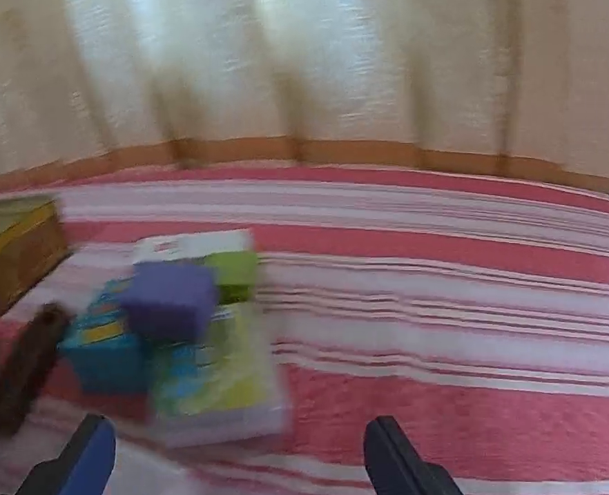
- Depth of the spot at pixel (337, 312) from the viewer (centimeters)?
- ~24.0cm.
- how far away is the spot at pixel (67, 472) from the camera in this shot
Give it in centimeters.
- ~7.1cm.
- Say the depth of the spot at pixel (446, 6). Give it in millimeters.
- ~402mm.
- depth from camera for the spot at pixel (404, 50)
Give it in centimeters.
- ~43.3cm.
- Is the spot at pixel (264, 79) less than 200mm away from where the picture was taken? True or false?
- False.
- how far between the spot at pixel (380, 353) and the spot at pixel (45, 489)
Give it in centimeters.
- ~17.0cm.
